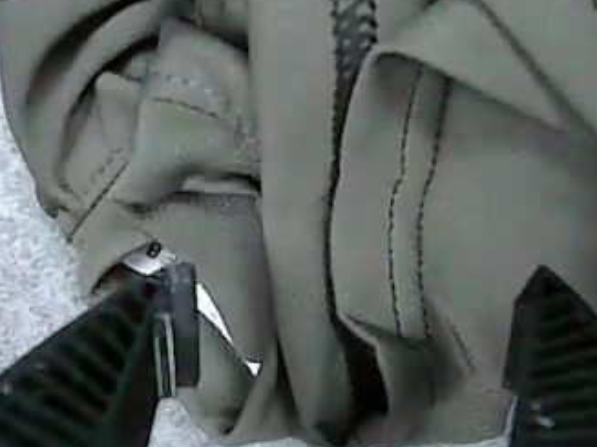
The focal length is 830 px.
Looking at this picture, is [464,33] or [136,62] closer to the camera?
[464,33]

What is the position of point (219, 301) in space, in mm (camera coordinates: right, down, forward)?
(-14, 14, 147)

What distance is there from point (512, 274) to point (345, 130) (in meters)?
0.04

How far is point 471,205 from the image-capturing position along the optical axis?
144 mm

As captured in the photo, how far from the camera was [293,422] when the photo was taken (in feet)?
0.53

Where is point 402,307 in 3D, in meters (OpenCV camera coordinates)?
(0.018, 0.014, 0.145)

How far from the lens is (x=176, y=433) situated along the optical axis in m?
0.19

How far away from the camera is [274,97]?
0.13 m

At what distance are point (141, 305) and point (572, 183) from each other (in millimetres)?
75

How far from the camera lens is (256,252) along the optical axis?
0.478 feet

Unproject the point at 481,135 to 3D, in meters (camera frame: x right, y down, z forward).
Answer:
(0.030, -0.014, 0.139)

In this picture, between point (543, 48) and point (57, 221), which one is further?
point (57, 221)

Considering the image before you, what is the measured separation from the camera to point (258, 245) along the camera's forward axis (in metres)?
0.14

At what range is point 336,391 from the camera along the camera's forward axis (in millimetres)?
153

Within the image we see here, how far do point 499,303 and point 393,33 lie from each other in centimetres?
5.5

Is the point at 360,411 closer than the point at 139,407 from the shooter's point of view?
No

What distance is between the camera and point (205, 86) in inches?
5.17

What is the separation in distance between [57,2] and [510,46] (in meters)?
0.08

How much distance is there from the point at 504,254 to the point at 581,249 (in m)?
0.01

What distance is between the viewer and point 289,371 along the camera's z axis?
0.15 metres

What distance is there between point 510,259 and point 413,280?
0.059ft
